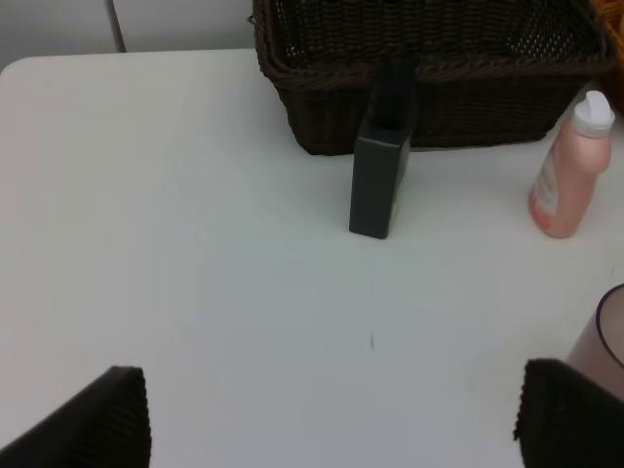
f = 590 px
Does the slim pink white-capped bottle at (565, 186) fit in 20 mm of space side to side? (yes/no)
No.

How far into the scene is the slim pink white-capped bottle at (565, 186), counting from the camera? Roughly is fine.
Approx. 452 mm.

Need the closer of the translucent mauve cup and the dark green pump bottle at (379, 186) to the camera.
The translucent mauve cup.

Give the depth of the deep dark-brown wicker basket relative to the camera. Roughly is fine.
Approx. 511 mm.

